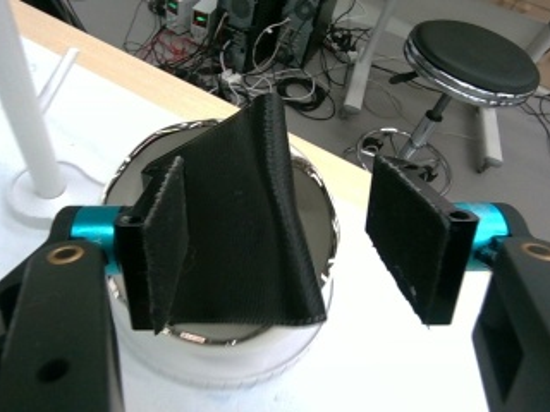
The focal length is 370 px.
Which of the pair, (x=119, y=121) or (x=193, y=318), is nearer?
(x=193, y=318)

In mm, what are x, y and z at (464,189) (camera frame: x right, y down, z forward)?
(697, -60, 1424)

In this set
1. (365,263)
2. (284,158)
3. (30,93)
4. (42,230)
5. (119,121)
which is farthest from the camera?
(119,121)

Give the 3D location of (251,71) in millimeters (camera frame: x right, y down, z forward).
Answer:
(-99, -567, 1564)

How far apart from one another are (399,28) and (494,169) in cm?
97.5

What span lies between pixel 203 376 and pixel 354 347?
0.361 ft

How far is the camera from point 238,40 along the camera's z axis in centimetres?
148.4

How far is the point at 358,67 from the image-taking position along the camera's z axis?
1.662 meters

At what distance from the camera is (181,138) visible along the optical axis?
21.2 centimetres

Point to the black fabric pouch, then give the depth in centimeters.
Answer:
[246, 213], 16.0 centimeters

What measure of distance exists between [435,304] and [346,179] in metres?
0.309

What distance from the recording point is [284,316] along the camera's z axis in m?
0.151

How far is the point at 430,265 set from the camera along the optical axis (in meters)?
0.087

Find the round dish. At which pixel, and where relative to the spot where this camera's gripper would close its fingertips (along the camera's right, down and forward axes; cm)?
(229, 349), offset (-2.3, 6.3, 6.8)

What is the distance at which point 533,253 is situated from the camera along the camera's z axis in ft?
0.246

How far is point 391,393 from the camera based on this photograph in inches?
10.05

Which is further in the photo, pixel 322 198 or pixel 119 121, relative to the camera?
pixel 119 121

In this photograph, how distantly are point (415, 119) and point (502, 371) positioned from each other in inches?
67.18

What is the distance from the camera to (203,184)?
0.572 ft
